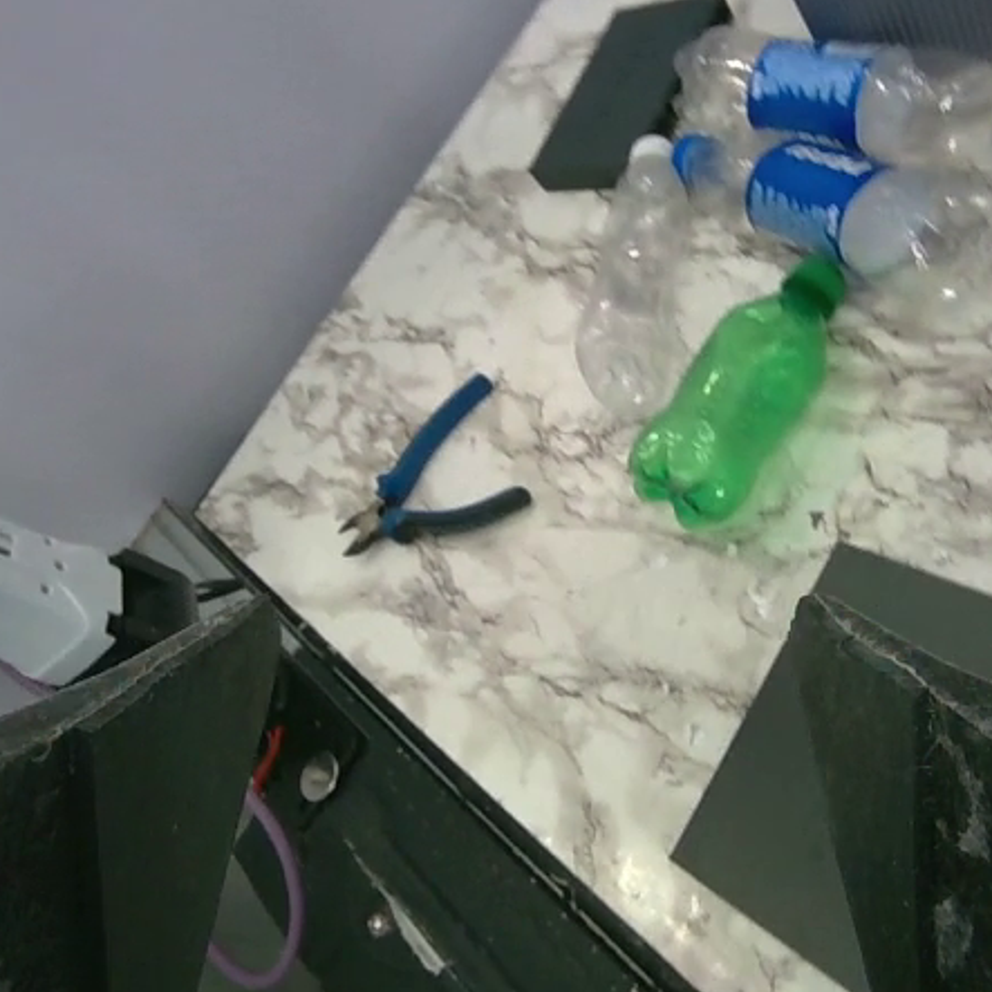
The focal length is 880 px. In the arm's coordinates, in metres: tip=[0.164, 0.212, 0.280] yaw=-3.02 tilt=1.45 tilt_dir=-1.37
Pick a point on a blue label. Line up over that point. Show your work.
Blue label: pixel (805, 184)
Where the gripper would land: (923, 857)
Error right in the picture ≈ 0.023 m (measured in the arm's xy plane; from this camera angle, the point appears left of the landing spot)
Error up in the picture ≈ 0.315 m
Picture right, in the arm's axes = (cos(yaw), sin(yaw)) = (cos(-3.02), sin(-3.02)) = (-0.993, -0.121)
Picture up, in the arm's axes = (-sin(yaw), cos(yaw)) = (0.121, -0.993)
Move = error right * picture right + error up * picture up = 0.023 * (-0.993, -0.121) + 0.315 * (0.121, -0.993) = (0.015, -0.316) m
Target = tip + move = (0.164, 0.212) + (0.015, -0.316) = (0.179, -0.104) m
Distance to move = sqrt(0.015^2 + (-0.316)^2) = 0.316 m
Lined up before the move (within 0.02 m)? 0.316 >= 0.02, so no
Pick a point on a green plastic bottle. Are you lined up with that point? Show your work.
Green plastic bottle: pixel (753, 379)
Where the gripper would land: (923, 857)
Error right in the picture ≈ -0.022 m
Error up in the picture ≈ 0.211 m
Picture right, in the arm's axes = (cos(yaw), sin(yaw)) = (cos(-3.02), sin(-3.02)) = (-0.993, -0.121)
Picture up, in the arm's axes = (-sin(yaw), cos(yaw)) = (0.121, -0.993)
Move = error right * picture right + error up * picture up = -0.022 * (-0.993, -0.121) + 0.211 * (0.121, -0.993) = (0.047, -0.207) m
Target = tip + move = (0.164, 0.212) + (0.047, -0.207) = (0.211, 0.005) m
Distance to move = sqrt(0.047^2 + (-0.207)^2) = 0.212 m
Lined up (within 0.02 m)? 0.212 >= 0.02, so no
